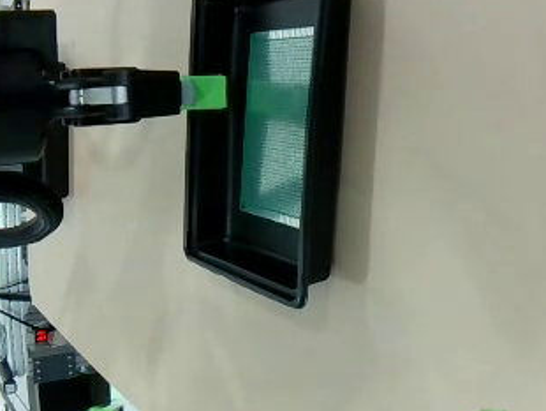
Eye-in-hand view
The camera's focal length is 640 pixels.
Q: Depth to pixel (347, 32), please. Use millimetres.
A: About 335 millimetres.
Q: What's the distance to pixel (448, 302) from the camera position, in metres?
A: About 0.289 metres.
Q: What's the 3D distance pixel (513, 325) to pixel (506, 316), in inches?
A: About 0.2 inches.
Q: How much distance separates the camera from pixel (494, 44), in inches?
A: About 10.3 inches.
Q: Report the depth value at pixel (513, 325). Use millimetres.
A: About 259 millimetres.
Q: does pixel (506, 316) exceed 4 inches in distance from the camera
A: Yes.
